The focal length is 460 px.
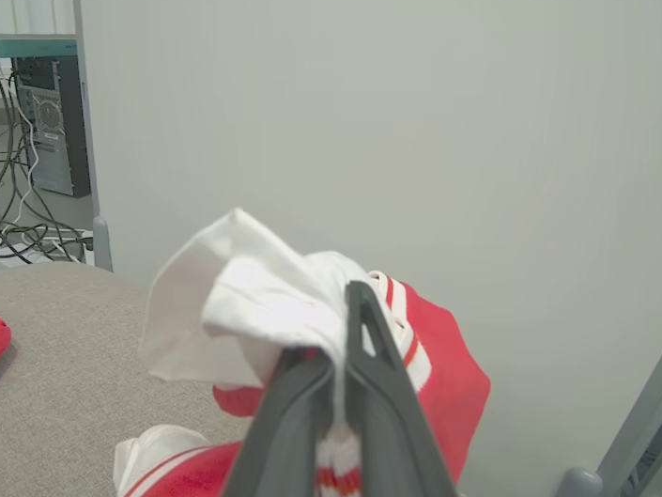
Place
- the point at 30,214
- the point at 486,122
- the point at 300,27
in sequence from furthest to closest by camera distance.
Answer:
the point at 30,214 > the point at 300,27 > the point at 486,122

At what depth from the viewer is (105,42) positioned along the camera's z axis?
78.4 cm

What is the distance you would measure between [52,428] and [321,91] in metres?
0.447

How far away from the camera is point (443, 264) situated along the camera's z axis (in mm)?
548

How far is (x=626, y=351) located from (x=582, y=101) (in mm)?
249

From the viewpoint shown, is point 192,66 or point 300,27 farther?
point 192,66

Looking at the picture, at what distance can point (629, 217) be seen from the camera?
0.425 meters

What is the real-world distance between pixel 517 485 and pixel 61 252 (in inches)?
46.85

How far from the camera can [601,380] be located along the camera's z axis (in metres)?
0.482

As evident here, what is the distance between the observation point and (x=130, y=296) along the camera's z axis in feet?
1.671

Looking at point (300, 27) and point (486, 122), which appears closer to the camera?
point (486, 122)

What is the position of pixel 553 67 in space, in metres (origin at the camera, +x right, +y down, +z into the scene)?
(0.204, -0.167, 0.426)

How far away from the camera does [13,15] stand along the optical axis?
7.474 ft

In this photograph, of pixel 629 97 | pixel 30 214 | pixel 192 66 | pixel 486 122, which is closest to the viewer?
pixel 629 97

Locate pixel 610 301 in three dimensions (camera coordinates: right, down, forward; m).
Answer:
(0.276, 0.052, 0.455)

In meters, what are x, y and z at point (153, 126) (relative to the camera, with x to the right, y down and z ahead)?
(-0.297, -0.204, 0.776)

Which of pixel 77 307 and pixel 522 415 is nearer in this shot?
pixel 77 307

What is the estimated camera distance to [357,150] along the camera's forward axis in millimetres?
569

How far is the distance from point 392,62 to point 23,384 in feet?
1.517

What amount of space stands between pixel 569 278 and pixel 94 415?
0.446 meters

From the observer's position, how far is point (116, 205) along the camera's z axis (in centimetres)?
91.1

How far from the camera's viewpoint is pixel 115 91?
2.651ft

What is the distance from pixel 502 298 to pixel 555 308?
5.5 centimetres
